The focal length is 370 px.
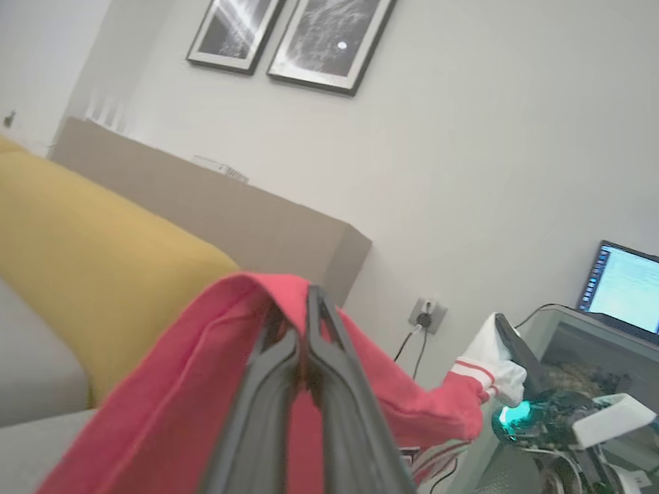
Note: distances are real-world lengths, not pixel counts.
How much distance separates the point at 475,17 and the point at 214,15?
46.39 inches

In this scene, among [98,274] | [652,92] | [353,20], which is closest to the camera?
[98,274]

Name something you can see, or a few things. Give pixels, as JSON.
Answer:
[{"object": "red cloth", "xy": [158, 429]}]

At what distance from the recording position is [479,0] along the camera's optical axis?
1311 millimetres

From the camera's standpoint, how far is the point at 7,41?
80.60 inches

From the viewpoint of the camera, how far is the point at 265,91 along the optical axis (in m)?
1.577

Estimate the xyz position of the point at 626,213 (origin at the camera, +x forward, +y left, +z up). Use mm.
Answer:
(1049, -812, 92)

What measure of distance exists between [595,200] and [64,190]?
1566mm

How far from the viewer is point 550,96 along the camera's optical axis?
1171mm

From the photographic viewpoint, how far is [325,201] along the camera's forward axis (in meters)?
1.383

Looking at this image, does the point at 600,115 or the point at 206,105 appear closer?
the point at 600,115

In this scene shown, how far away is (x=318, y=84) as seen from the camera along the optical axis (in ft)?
4.773

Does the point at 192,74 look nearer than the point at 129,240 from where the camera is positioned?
No

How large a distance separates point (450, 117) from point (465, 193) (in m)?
0.270

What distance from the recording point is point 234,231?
1135mm

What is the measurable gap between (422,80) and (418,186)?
38.5 cm

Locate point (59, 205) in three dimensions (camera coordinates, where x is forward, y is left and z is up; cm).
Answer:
(102.5, 80.4, 12.7)

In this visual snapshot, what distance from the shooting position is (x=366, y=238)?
47.56 inches
